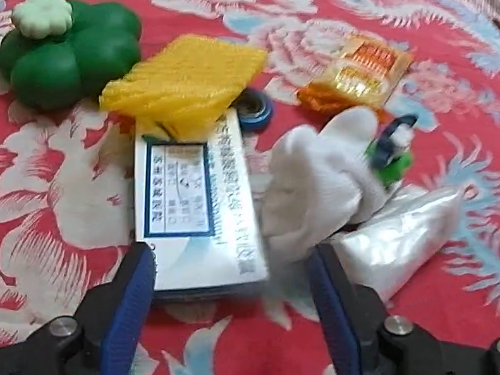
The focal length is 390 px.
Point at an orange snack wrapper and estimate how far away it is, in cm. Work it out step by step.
Location: (366, 71)
Endpoints: (328, 63), (388, 98)
Apparent size = sqrt((388 - 328)^2 + (98 - 63)^2) = 69 px
Physical size: about 4.0 cm
Distance = focal length * physical size / apparent size = 390 * 4.0 / 69 = 22.6 cm
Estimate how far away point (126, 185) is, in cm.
17.8
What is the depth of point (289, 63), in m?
0.249
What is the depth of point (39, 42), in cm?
19.6
